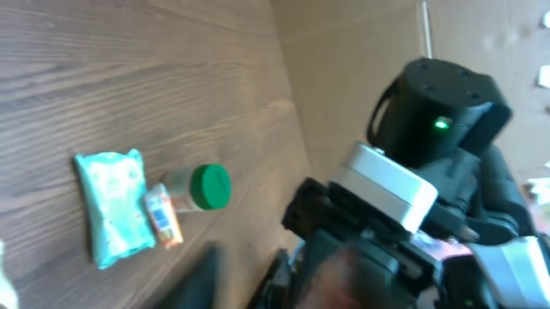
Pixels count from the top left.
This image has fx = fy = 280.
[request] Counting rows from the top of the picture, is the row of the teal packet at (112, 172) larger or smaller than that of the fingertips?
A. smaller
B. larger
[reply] A.
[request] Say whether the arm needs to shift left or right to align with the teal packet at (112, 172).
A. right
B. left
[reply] B.
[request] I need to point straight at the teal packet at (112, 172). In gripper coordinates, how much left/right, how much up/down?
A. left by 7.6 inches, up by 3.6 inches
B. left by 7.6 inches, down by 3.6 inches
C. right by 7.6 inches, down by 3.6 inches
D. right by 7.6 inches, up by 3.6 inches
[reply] B.
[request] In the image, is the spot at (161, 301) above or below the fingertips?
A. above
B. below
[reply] B.
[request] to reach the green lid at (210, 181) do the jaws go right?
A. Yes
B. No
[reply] B.
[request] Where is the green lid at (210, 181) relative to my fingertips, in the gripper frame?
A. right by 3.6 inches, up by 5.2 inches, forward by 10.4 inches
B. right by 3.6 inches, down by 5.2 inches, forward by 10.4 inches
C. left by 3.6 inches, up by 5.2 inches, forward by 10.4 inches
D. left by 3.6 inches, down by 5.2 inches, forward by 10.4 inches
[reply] D.
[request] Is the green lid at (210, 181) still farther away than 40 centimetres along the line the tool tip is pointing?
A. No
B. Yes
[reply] A.
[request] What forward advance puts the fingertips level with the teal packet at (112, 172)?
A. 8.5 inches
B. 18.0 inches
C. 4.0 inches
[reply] A.
